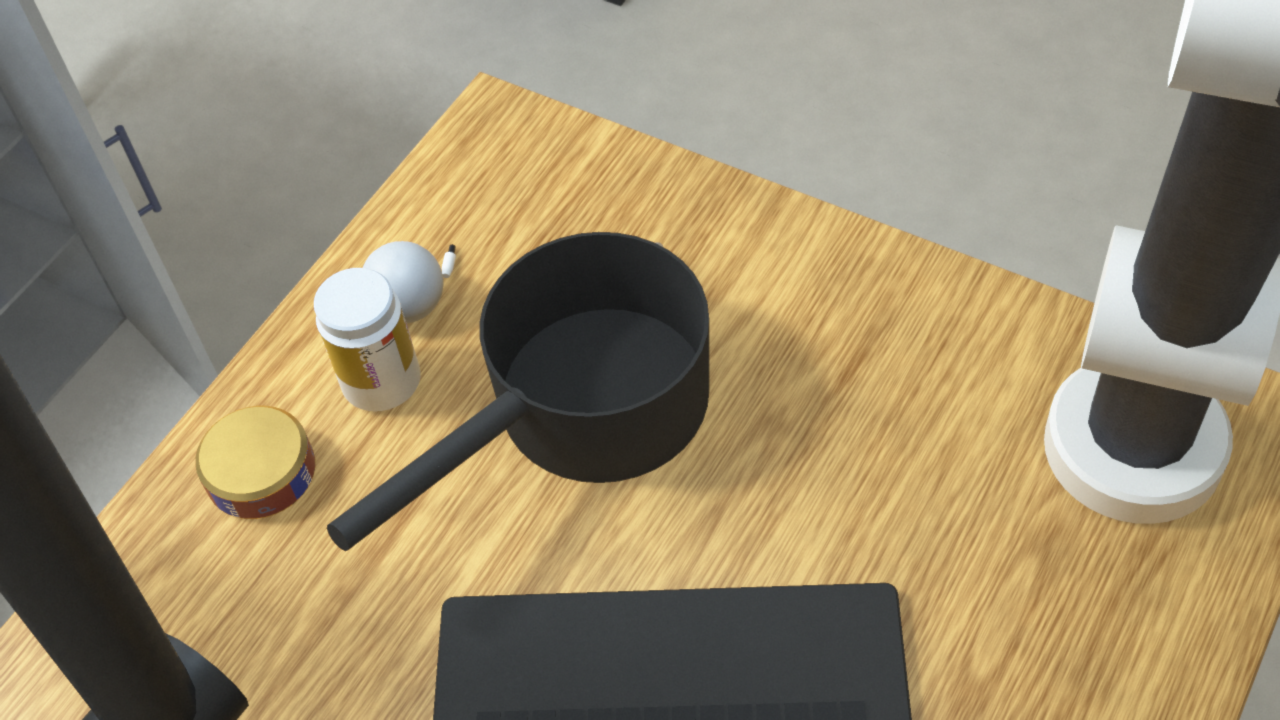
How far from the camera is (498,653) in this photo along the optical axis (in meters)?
1.102

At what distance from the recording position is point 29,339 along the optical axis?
2.367 metres

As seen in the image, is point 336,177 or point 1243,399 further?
point 336,177

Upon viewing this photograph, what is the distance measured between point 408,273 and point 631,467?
23.9cm

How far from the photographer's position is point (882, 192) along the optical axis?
2.437 metres

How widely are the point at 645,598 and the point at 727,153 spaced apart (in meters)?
1.478

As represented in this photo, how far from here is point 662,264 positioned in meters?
1.211

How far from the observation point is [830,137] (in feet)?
8.238

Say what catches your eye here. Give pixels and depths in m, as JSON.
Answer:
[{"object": "can", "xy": [255, 462], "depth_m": 1.181}, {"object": "plug", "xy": [449, 261], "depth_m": 1.316}]

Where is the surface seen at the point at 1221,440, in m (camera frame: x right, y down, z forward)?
(0.419, 0.058, 1.138)

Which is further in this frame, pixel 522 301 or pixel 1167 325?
pixel 522 301

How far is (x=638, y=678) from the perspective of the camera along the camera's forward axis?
1085 mm

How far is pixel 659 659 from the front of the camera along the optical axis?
3.582ft

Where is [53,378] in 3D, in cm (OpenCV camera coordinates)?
(-86.2, 2.7, 232.1)

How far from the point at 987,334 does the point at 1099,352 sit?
227 mm

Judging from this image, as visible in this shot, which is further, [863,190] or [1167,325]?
[863,190]

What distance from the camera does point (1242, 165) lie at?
2.625 ft

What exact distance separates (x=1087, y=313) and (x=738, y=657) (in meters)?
0.411
